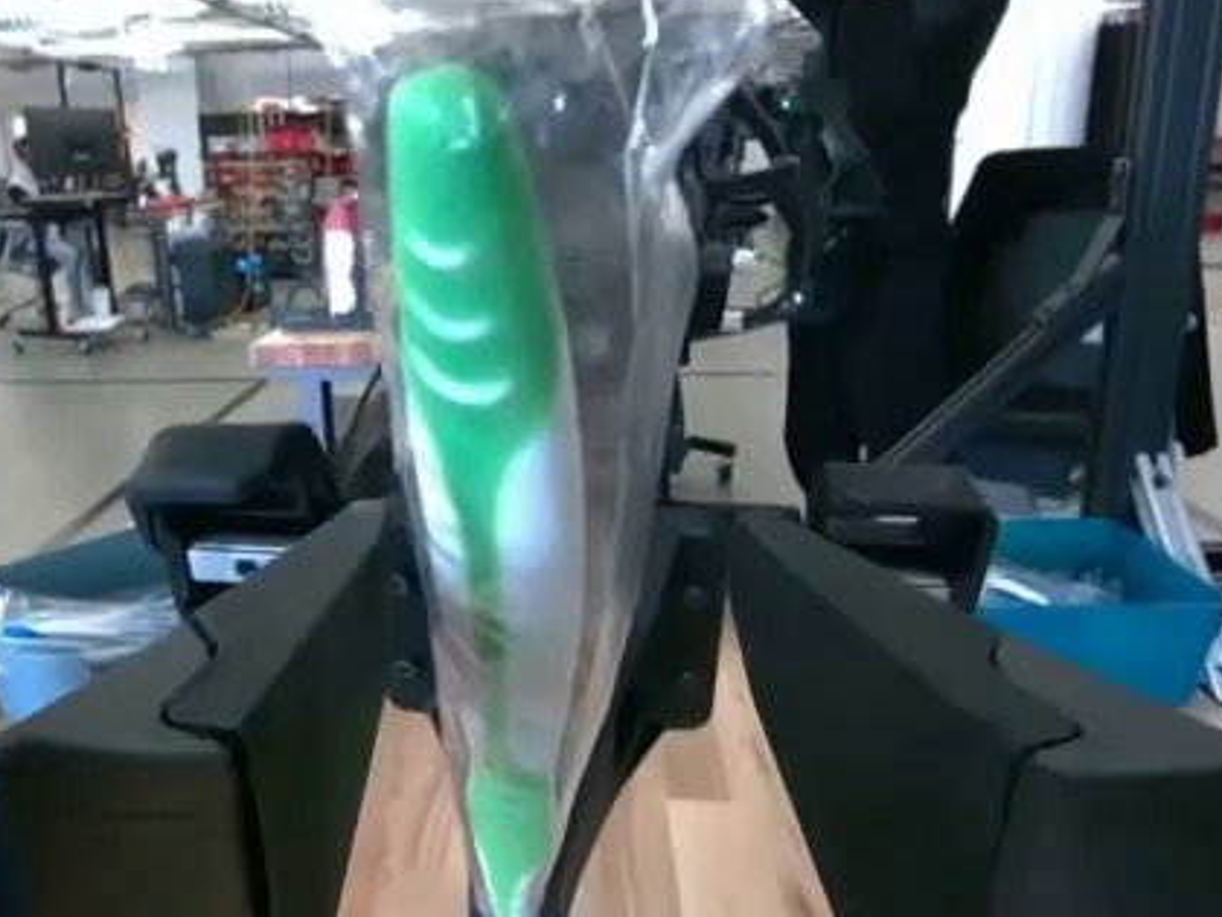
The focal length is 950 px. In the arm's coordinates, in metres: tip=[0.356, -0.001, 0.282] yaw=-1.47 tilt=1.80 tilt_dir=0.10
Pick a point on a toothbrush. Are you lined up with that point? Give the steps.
Toothbrush: at (484, 359)
Where the gripper would land if lowered straight down: (570, 827)
Offset right in the picture: about -0.009 m
Offset up in the picture: about -0.036 m (measured in the arm's xy plane; from this camera angle, the point appears above the landing spot)
Picture right, in the arm's axes = (cos(yaw), sin(yaw)) = (cos(-1.47), sin(-1.47)) = (0.101, -0.995)
Picture up, in the arm's axes = (-sin(yaw), cos(yaw)) = (0.995, 0.101)
Move = offset right * picture right + offset up * picture up = -0.009 * (0.101, -0.995) + (-0.036) * (0.995, 0.101) = (-0.037, 0.005) m
New position = tip + move = (0.356, -0.001) + (-0.037, 0.005) = (0.319, 0.004) m
Length of the move = sqrt((-0.037)^2 + 0.005^2) = 0.037 m
Lined up (within 0.02 m)? 0.037 >= 0.02, so no
